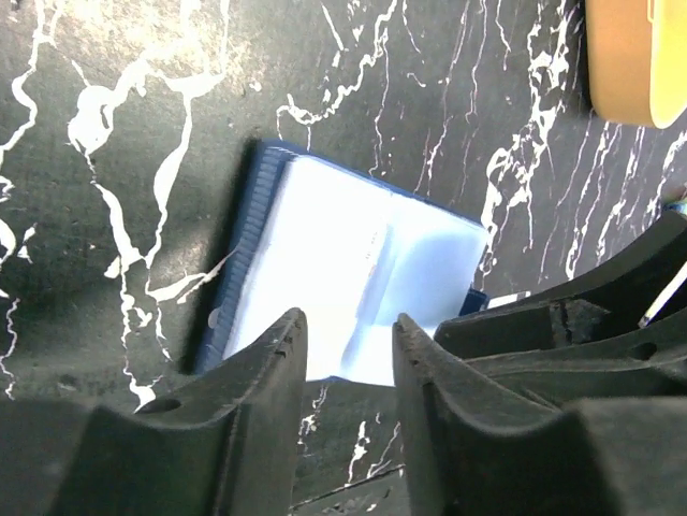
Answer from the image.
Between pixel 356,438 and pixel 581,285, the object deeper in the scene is pixel 356,438.
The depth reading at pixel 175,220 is 170 millimeters.
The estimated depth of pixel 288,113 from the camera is 185 millimeters.
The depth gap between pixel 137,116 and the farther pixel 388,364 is 94 millimeters.
